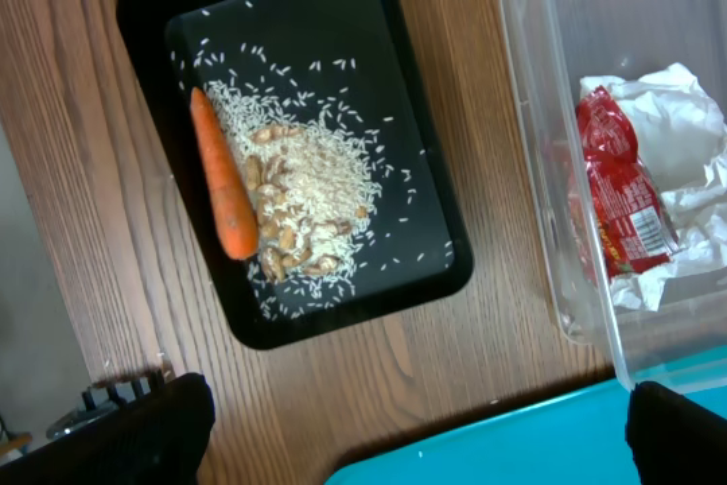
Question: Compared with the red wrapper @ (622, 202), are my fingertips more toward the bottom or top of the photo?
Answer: bottom

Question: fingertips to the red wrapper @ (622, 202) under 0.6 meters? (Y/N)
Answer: Y

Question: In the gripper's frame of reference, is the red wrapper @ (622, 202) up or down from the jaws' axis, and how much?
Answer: down: 0.039 meters

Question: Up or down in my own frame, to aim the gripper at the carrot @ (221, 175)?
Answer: down

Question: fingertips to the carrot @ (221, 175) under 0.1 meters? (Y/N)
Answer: N

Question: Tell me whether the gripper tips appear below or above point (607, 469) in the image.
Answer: above

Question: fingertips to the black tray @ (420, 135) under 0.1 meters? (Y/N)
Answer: N

